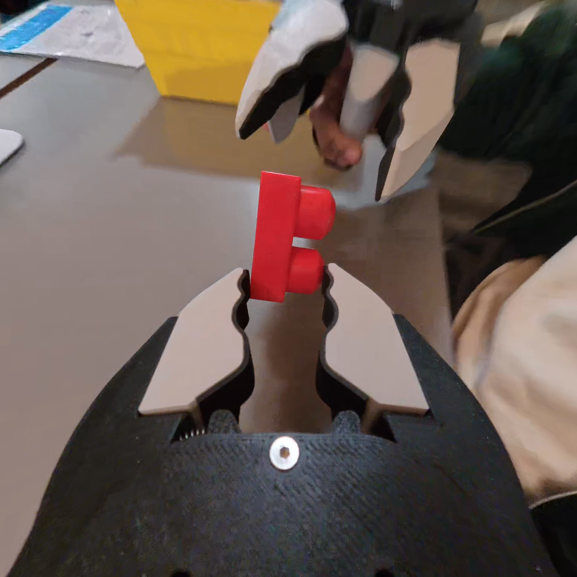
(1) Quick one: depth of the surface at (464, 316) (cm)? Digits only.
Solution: 26.8
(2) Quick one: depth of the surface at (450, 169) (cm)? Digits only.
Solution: 135.5
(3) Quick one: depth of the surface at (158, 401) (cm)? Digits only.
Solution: 6.4
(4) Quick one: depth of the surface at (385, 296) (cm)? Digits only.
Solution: 20.7
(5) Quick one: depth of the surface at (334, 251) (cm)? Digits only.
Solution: 22.8
